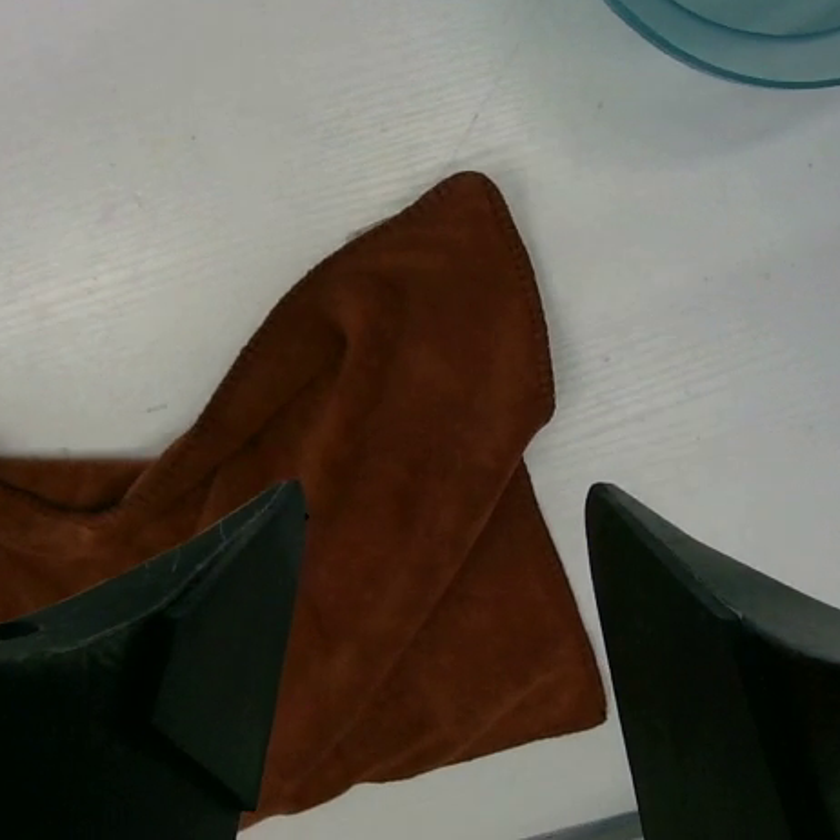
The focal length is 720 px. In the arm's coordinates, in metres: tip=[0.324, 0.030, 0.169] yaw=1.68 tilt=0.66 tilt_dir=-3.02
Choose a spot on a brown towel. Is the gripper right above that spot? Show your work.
Brown towel: pixel (393, 384)
Spot straight below the gripper: (451, 378)
Gap right in the picture: about -0.023 m
Gap up in the picture: about -0.002 m
Picture right, in the arm's axes = (cos(yaw), sin(yaw)) = (cos(1.68), sin(1.68)) = (-0.109, 0.994)
Picture up, in the arm's axes = (-sin(yaw), cos(yaw)) = (-0.994, -0.109)
Move = gap right * picture right + gap up * picture up = -0.023 * (-0.109, 0.994) + (-0.002) * (-0.994, -0.109) = (0.004, -0.023) m
Goal = tip + move = (0.324, 0.030) + (0.004, -0.023) = (0.328, 0.007) m
Length of the move = sqrt(0.004^2 + (-0.023)^2) = 0.023 m
Lined up (within 0.02 m)? 0.023 >= 0.02, so no
